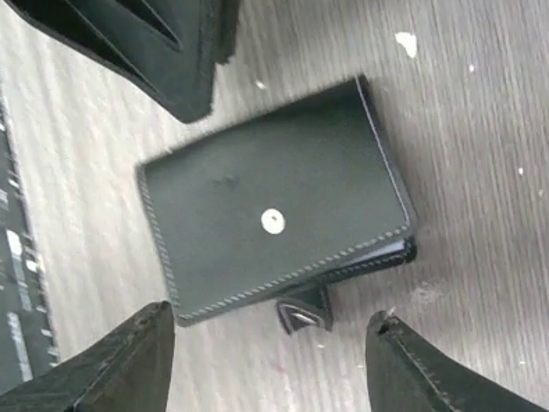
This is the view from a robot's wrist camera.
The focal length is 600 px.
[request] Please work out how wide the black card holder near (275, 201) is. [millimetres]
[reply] 101 mm
